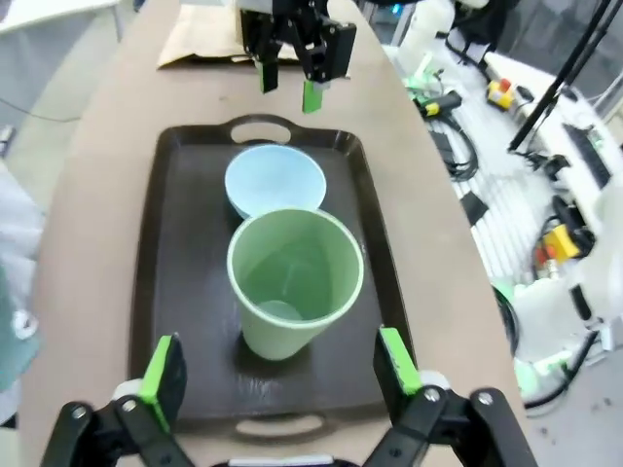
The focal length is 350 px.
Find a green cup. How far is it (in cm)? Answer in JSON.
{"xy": [295, 262], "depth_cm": 30.1}
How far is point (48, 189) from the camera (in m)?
1.346
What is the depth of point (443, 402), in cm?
8.9
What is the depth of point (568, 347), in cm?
44.7
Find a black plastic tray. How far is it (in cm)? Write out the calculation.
Pixel: (185, 296)
Opposite edges: (137, 274), (390, 256)
Apparent span = sqrt((390 - 137)^2 + (274 - 256)^2) = 254 px
Physical span: about 28.5 cm
Distance from the camera = focal length * physical span / apparent span = 350 * 28.5 / 254 = 39.3 cm
